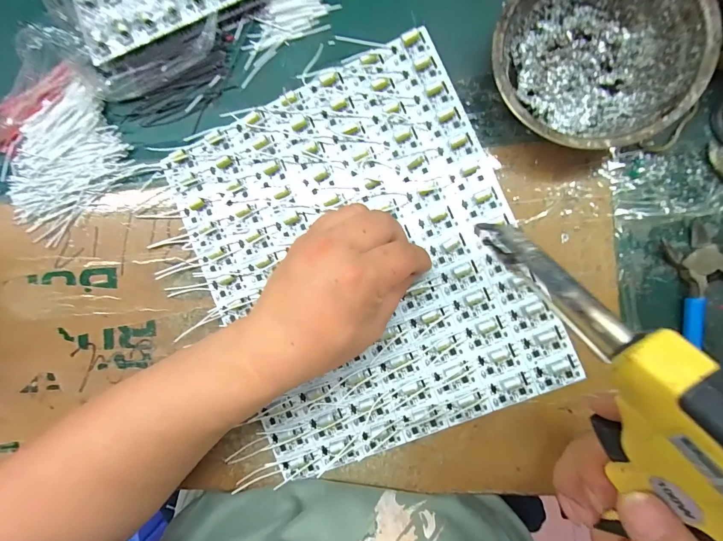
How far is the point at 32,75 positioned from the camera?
28.9cm

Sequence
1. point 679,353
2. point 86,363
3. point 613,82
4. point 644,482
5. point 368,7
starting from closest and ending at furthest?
point 679,353, point 644,482, point 613,82, point 368,7, point 86,363

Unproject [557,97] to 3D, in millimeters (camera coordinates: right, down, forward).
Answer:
(138, -122, 238)

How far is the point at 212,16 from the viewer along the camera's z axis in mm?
268

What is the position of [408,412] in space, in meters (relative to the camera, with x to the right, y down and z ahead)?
(0.037, 0.110, 0.261)

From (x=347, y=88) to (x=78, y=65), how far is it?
232 millimetres

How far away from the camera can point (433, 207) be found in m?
0.26

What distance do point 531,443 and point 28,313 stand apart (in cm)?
45.1

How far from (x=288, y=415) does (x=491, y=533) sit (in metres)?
0.18

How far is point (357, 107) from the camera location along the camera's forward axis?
0.27m

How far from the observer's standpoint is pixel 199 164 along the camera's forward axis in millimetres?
287

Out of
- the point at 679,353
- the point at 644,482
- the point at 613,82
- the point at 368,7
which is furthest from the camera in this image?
the point at 368,7

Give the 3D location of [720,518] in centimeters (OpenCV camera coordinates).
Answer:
(14.3, 9.9, 13.4)

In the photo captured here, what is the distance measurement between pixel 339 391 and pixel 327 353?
9.4 cm

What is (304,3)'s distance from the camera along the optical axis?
10.80 inches

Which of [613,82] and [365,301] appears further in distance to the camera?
[613,82]

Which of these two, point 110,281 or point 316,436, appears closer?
point 316,436

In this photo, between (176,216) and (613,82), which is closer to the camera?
(613,82)

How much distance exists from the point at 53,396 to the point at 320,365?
287 mm

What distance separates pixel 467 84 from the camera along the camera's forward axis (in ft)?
0.85

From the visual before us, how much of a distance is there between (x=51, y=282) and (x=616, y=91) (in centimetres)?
49.1

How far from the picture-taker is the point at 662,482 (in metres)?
0.15

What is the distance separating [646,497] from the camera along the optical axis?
15.4 cm
